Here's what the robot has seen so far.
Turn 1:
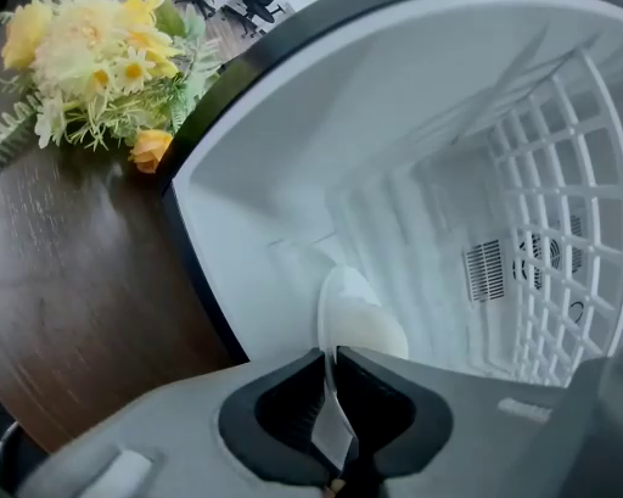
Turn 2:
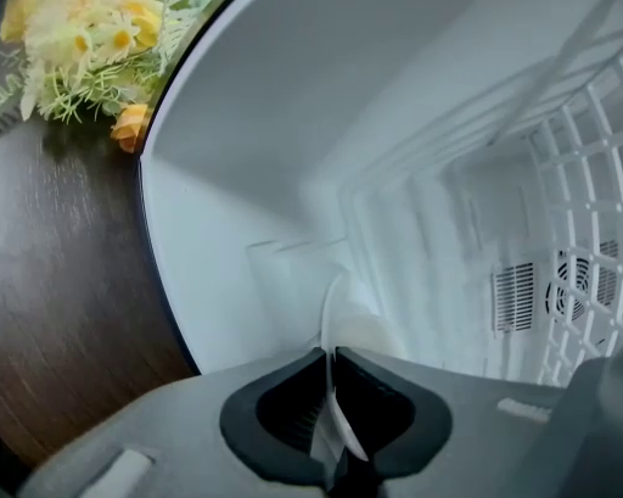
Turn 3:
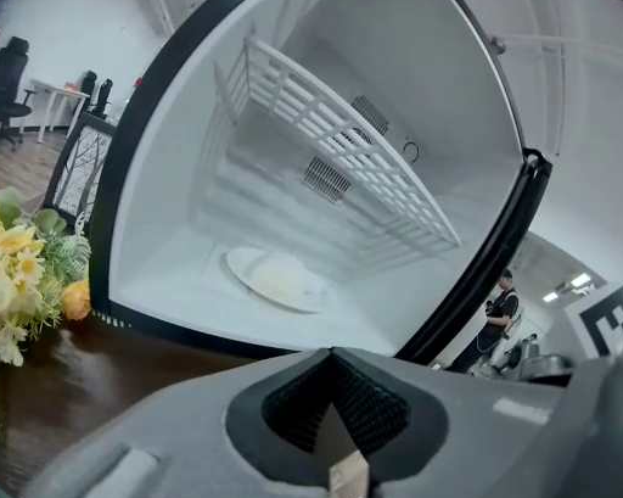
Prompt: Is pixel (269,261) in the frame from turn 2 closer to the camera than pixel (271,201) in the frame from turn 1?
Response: Yep.

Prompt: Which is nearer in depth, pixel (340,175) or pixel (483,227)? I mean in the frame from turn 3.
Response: Pixel (483,227).

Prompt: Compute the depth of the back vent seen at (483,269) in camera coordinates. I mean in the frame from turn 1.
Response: 186 mm.

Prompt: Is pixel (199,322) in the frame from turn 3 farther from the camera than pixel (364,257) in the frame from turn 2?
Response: Nope.

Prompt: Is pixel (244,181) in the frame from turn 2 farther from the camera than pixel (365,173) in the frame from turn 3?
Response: Nope.

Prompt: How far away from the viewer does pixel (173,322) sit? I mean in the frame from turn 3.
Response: 132 mm.

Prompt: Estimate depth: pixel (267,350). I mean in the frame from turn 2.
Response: 90 mm.

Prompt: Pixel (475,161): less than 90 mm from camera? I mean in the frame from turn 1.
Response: Nope.

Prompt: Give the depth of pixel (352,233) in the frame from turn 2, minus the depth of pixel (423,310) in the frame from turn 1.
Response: -35 mm.

